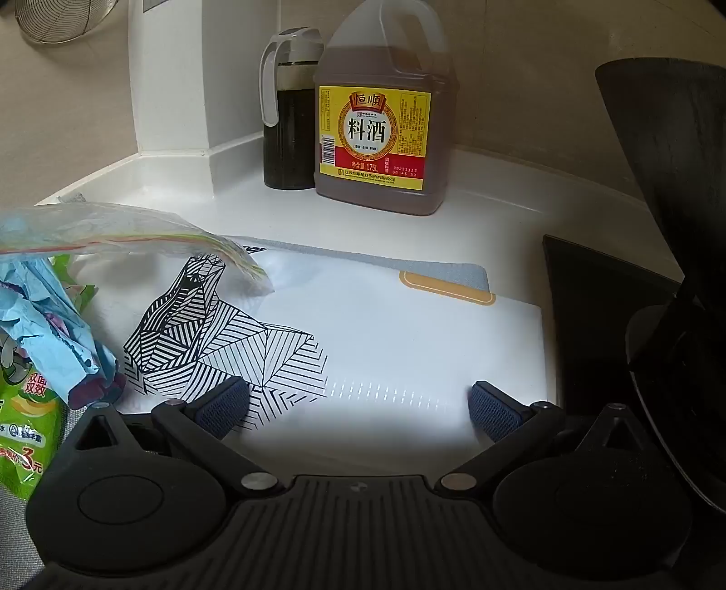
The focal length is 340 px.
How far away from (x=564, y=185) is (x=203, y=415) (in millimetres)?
419

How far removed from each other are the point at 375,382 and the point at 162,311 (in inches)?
5.18

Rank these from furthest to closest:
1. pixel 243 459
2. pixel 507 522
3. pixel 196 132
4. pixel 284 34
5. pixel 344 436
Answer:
1. pixel 196 132
2. pixel 284 34
3. pixel 344 436
4. pixel 243 459
5. pixel 507 522

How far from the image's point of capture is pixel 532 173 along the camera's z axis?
34.4 cm

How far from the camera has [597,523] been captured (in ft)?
0.123

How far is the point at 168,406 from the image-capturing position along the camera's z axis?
0.082m

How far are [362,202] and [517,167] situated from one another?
19.4 cm

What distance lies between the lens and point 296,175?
0.366m

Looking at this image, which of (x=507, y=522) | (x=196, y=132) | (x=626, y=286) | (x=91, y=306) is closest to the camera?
(x=507, y=522)

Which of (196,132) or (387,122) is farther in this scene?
(196,132)

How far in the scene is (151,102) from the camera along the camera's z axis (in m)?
0.313

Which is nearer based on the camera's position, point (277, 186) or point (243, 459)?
point (243, 459)

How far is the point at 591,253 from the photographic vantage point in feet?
0.925

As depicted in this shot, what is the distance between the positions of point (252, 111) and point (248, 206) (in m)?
0.147

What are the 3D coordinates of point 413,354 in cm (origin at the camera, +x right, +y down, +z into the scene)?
(2.3, 2.3, 15.0)

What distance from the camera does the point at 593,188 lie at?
0.323 meters

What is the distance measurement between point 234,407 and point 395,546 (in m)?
0.084

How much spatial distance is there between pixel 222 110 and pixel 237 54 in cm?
7.7

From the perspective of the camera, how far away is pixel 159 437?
0.243 ft

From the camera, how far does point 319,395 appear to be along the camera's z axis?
0.442ft

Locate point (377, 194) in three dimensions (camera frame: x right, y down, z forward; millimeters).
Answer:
(16, -106, 322)

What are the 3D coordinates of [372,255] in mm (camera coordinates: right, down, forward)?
(9, -36, 260)

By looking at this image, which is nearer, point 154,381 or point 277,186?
point 154,381
